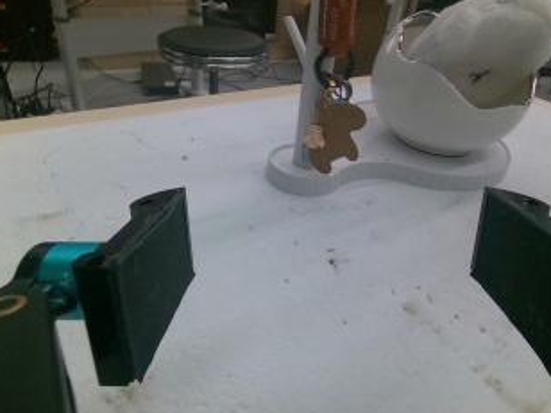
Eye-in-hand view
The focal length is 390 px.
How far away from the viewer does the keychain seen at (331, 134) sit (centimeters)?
26.4 cm
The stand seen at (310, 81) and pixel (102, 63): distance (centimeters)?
242.0 cm
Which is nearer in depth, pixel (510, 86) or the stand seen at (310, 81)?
the stand seen at (310, 81)
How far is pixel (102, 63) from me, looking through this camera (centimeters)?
232.4 cm
